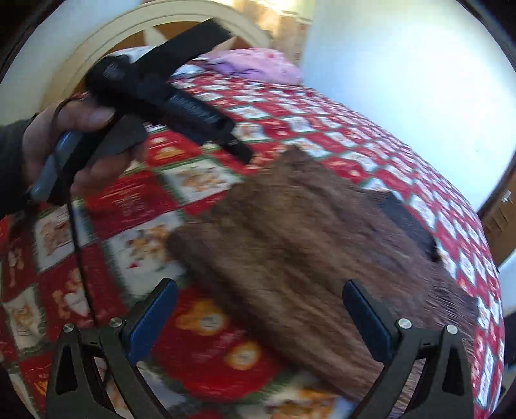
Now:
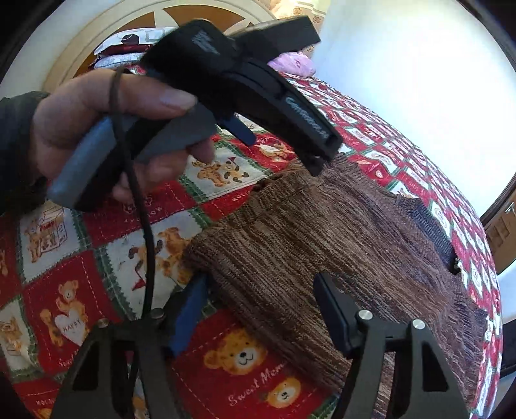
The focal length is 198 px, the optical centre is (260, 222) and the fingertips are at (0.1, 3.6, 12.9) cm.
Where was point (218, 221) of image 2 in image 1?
[194, 217]
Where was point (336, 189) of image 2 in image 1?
[300, 188]
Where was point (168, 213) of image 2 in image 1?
[158, 214]
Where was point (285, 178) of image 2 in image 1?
[250, 180]
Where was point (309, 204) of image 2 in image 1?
[269, 201]
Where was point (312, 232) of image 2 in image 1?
[270, 223]
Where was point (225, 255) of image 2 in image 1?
[198, 242]
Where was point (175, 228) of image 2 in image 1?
[162, 225]
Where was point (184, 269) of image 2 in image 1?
[168, 253]
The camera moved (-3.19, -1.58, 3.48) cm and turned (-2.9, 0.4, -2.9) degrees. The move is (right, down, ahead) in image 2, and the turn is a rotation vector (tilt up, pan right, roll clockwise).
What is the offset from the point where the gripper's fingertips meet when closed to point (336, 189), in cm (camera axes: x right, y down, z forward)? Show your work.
Match in image 1: (300, 188)
Lens distortion: too large to triangulate
Depth by eye ≈ 19.0 cm
Right of the camera ≈ 7.8 cm
Down from the camera ≈ -3.3 cm
From the fingertips = (right, down, depth) − fingertips = (7.8, -3.3, 19.0) − (0.1, 3.6, 12.9) = (7.7, -6.9, 6.1) cm
Between the fingers? no
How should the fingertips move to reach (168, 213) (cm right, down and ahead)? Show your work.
Match in image 1: (158, 214)
Lens distortion: too large to triangulate
Depth by eye ≈ 14.6 cm
Right of the camera ≈ -7.3 cm
Down from the camera ≈ -0.7 cm
From the fingertips = (right, down, depth) − fingertips = (-7.3, -0.7, 14.6) − (0.1, 3.6, 12.9) = (-7.4, -4.3, 1.7) cm
Between the fingers? no
